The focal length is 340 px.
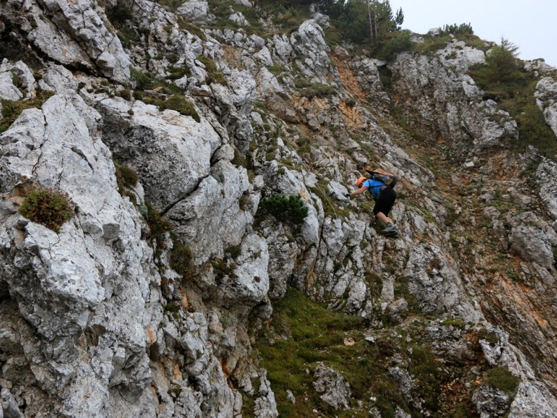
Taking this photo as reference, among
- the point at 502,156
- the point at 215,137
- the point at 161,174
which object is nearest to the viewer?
the point at 161,174

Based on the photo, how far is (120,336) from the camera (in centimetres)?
925

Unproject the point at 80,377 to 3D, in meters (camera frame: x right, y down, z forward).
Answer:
(-4.64, 3.96, 7.81)

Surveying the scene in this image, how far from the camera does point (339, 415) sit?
45.5ft

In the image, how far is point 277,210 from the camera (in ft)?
64.3

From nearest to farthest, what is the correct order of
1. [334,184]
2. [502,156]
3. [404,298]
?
[404,298], [334,184], [502,156]

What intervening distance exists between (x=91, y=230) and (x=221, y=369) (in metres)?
7.17

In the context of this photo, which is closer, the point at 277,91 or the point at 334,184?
the point at 334,184

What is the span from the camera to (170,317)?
11907mm

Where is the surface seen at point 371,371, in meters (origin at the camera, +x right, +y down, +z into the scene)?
(4.35, 7.61, 15.88)

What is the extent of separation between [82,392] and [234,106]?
17937 mm

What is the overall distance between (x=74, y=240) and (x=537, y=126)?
125 feet

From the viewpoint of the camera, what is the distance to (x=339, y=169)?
28154 mm

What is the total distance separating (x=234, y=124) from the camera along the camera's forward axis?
69.5 feet

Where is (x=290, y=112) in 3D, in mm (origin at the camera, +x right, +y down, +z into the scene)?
(1182, -9361, 32848)

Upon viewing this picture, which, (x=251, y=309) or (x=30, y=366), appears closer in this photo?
(x=30, y=366)

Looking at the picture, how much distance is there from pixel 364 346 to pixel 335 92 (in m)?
27.8

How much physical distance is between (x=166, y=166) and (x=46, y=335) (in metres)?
8.40

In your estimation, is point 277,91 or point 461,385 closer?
point 461,385

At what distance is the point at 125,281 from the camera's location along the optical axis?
1025cm

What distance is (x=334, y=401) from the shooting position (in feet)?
46.9

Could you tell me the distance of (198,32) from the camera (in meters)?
28.7

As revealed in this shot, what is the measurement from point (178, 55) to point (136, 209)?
15.1m
